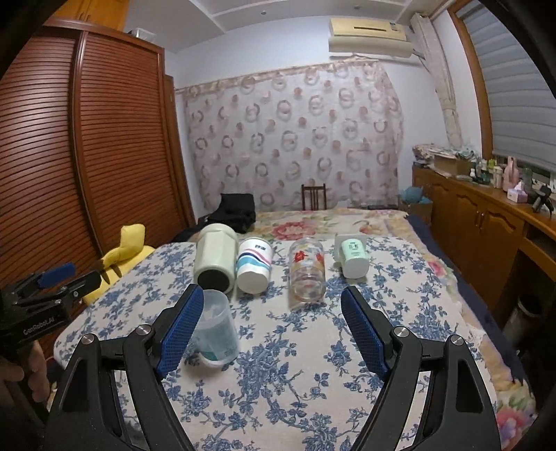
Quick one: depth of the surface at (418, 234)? 98.4cm
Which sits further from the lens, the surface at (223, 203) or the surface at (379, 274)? The surface at (223, 203)
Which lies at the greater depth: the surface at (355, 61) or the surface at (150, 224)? The surface at (355, 61)
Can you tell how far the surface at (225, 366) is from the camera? 21.4cm
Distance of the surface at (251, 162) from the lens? 213.2cm
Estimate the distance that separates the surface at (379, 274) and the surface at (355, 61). 220.6cm
